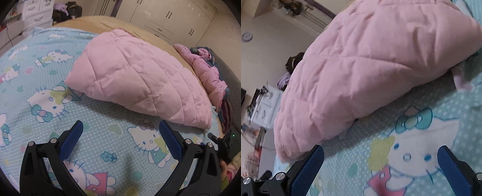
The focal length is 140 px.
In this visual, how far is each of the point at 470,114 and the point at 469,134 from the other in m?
0.017

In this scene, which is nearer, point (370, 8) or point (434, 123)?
point (434, 123)

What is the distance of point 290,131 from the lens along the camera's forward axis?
24.4 cm

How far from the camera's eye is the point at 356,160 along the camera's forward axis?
171 millimetres

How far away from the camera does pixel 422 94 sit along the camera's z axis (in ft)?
0.445

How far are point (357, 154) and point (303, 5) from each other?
3.129 m

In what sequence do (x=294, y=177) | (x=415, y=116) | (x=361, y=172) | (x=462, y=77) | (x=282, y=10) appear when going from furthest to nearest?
(x=282, y=10) > (x=361, y=172) > (x=415, y=116) > (x=462, y=77) > (x=294, y=177)

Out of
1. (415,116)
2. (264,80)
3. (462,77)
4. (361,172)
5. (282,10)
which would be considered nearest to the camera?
(462,77)

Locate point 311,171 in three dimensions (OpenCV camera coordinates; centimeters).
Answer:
(-3.8, 5.1, 8.6)

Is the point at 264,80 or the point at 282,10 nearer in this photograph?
the point at 264,80

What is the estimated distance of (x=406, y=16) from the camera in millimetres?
109

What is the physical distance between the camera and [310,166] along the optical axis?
8.5cm

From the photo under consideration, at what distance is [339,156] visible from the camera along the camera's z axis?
0.679 feet

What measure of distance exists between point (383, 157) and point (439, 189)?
2.80 inches

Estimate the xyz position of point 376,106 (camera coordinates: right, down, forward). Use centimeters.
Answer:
(1.6, 0.9, 14.9)

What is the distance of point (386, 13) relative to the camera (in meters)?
0.125

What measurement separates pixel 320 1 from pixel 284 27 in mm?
1193

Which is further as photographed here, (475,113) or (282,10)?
(282,10)

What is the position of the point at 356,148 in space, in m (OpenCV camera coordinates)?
(-0.008, 0.069, 0.182)

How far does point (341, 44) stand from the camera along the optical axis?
173 millimetres

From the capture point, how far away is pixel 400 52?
0.108m

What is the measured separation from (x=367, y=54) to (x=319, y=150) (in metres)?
0.094

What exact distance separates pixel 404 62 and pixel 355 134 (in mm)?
130
